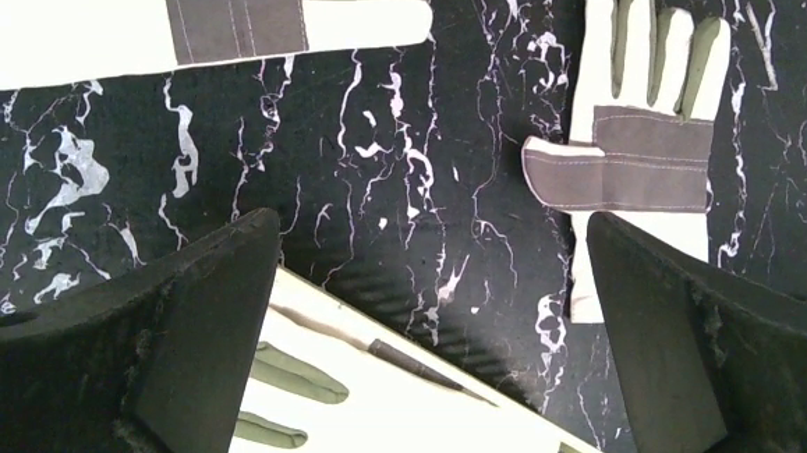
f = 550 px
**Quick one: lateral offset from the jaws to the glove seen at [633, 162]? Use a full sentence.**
To line the gripper up with the glove seen at [633, 162], it needs to move 14.9 cm right.

